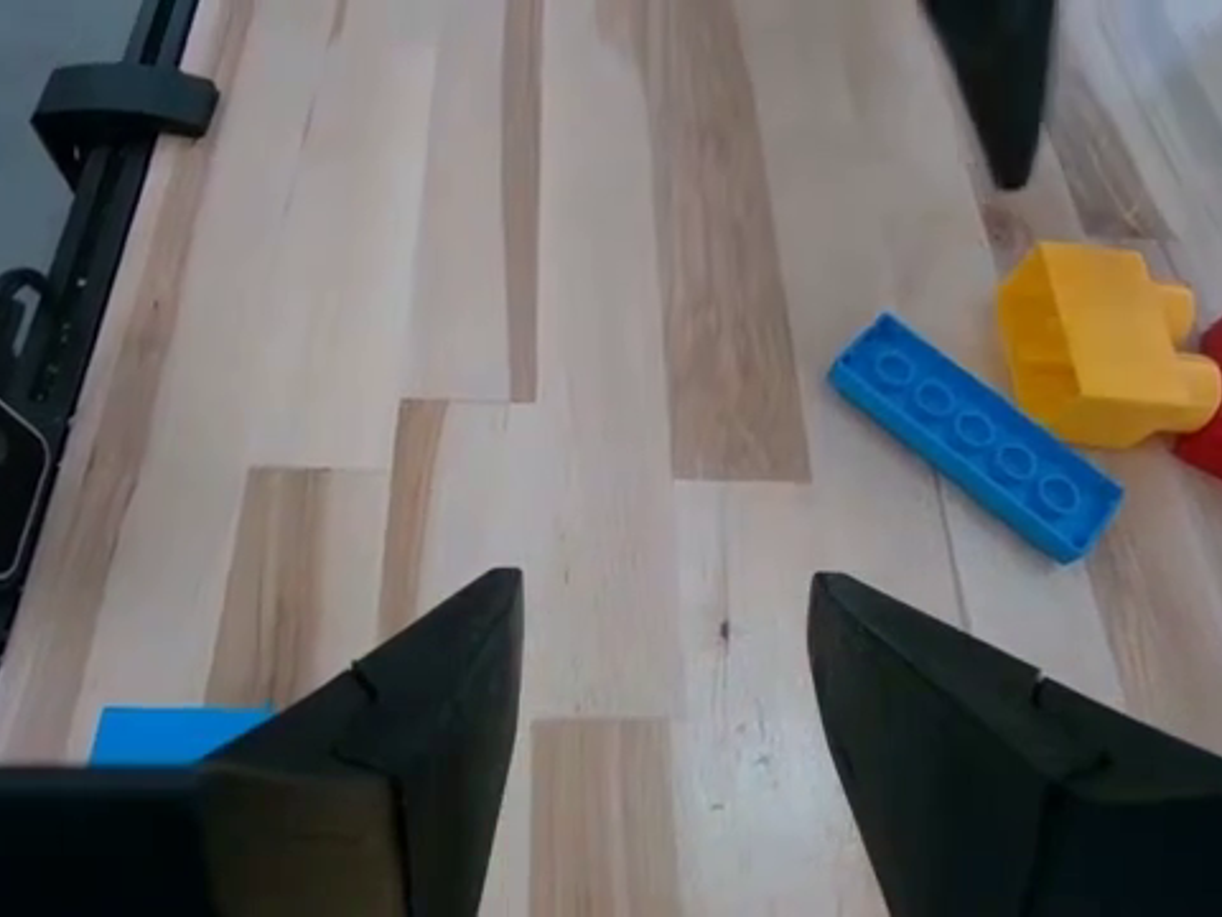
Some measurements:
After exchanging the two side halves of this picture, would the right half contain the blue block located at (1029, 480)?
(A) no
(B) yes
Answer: (A) no
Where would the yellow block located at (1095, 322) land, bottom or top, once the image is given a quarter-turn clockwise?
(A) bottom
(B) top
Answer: (A) bottom
